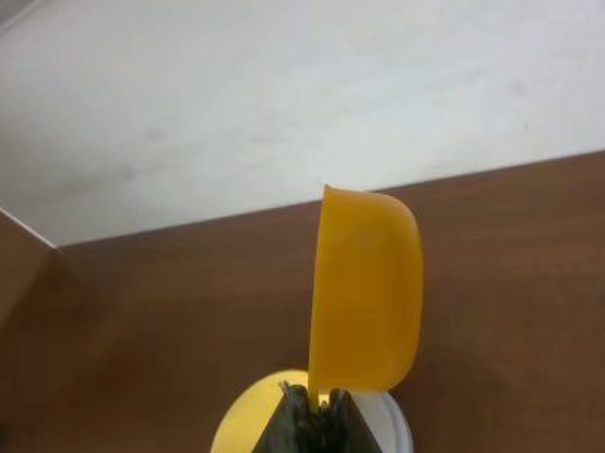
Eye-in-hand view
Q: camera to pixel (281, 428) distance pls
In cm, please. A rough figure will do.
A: 7
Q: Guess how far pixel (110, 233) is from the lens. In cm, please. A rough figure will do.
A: 93
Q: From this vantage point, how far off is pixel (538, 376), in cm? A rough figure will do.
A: 37
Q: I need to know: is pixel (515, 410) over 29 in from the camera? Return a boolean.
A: false
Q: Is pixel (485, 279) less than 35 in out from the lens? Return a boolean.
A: true
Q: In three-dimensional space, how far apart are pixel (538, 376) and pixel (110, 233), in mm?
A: 797
